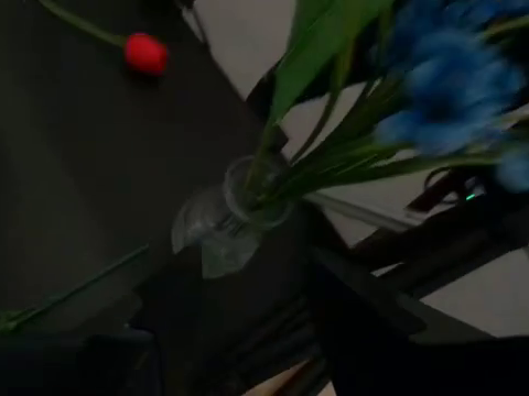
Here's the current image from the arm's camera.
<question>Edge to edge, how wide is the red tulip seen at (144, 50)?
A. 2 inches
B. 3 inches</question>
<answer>A. 2 inches</answer>
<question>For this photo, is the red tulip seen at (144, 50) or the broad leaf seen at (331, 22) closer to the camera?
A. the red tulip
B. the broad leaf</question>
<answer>B. the broad leaf</answer>
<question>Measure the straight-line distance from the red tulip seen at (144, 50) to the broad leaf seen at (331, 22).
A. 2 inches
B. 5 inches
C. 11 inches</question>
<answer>C. 11 inches</answer>
